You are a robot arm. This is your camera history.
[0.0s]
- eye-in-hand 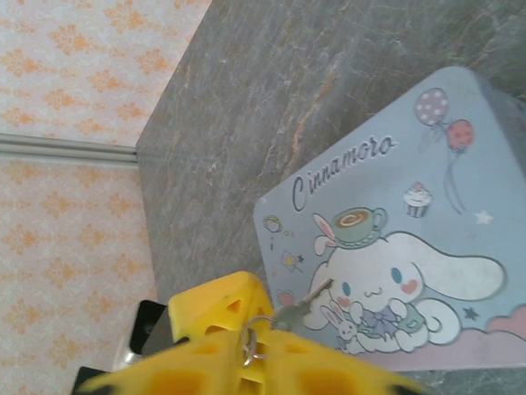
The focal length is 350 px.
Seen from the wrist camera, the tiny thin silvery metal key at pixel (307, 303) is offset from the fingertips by 1.4 inches right.
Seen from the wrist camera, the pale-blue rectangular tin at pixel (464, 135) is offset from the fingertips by 3.6 inches right.
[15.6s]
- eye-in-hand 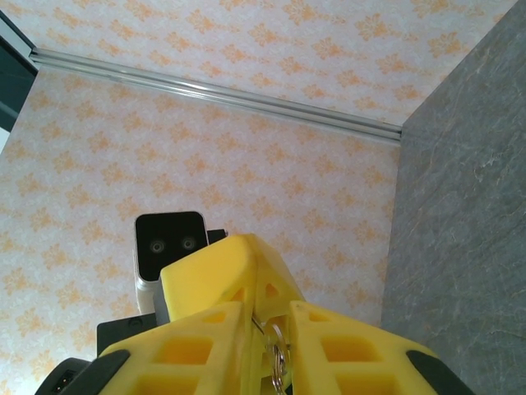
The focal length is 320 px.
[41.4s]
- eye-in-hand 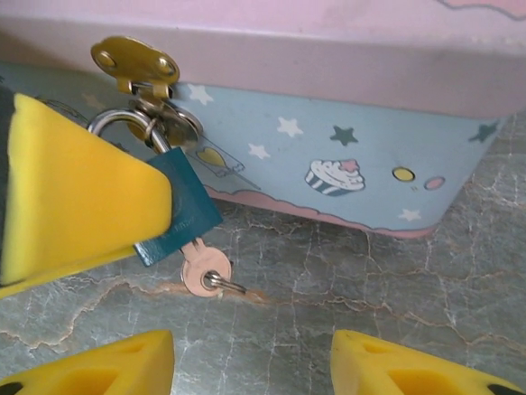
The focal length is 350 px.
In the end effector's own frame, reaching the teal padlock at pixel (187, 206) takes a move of 0.7 inches left, 1.3 inches up and 0.7 inches forward.
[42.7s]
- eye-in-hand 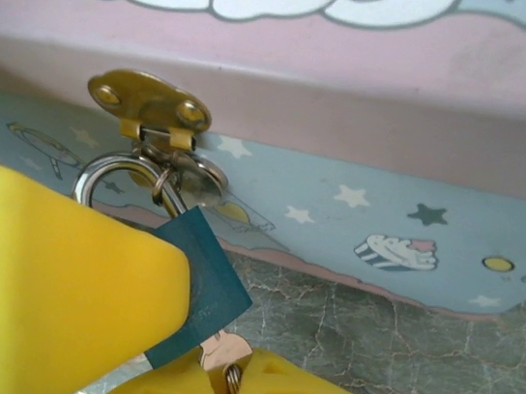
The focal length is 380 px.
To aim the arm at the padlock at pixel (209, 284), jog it 0.2 inches left and 1.1 inches up.
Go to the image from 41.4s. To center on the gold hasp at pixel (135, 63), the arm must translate left.
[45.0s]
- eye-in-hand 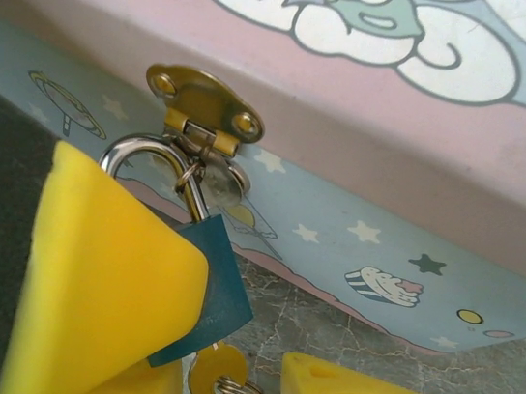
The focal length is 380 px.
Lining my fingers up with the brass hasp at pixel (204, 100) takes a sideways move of 0.2 inches left.
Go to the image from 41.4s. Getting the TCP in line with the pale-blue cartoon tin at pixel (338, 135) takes 0.8 inches right and 2.1 inches up.
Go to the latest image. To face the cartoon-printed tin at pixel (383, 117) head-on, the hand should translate 0.9 inches right and 2.5 inches up.
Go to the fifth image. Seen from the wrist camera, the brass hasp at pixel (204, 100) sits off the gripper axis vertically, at 2.5 inches up.
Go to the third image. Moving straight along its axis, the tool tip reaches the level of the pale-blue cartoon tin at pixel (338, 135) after 0.6 inches.
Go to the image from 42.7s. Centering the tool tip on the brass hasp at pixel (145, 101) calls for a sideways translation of 0.6 inches left.
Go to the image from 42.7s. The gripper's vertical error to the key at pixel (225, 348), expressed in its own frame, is 0.3 inches up.
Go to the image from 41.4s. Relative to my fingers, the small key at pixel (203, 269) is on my left.
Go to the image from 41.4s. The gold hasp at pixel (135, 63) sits 3.2 inches from the camera.
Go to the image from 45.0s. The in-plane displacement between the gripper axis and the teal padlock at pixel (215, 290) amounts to 0.2 inches left and 1.1 inches up.
